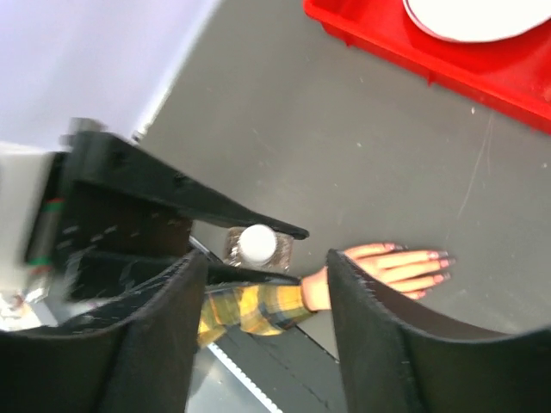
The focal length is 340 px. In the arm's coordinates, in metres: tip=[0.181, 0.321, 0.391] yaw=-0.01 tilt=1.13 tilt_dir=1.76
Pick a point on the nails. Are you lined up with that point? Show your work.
Nails: at (443, 262)
Where the gripper would land if lowered straight down: (369, 275)
Offset right in the image ≈ 0.098 m
Offset up in the image ≈ 0.016 m
Image right, in the arm's axes = (cos(yaw), sin(yaw)) = (cos(-0.01), sin(-0.01)) = (1.000, -0.010)
Image up, in the arm's axes = (-sin(yaw), cos(yaw)) = (0.010, 1.000)
Move = offset right * image right + offset up * image up = 0.098 * (1.000, -0.010) + 0.016 * (0.010, 1.000) = (0.098, 0.015) m
New position = tip + move = (0.181, 0.321) + (0.098, 0.015) = (0.279, 0.336) m
Length of the move = sqrt(0.098^2 + 0.015^2) = 0.099 m
Lined up (within 0.02 m)? 0.099 >= 0.02, so no
